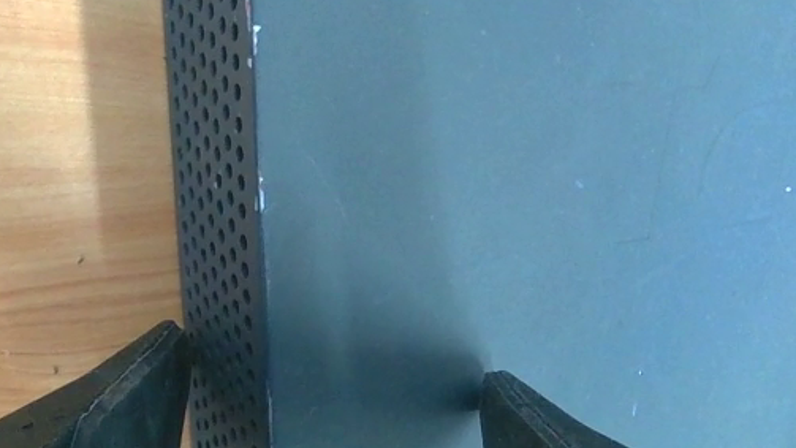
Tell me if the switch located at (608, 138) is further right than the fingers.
Yes
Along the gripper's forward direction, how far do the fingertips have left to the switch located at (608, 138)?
0.049 m
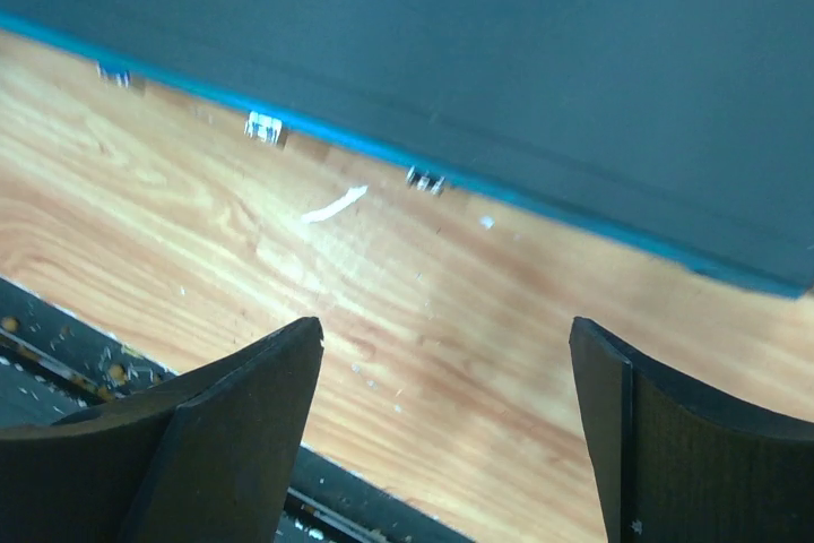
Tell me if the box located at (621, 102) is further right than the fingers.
Yes
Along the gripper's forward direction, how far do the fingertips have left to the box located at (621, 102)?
0.081 m
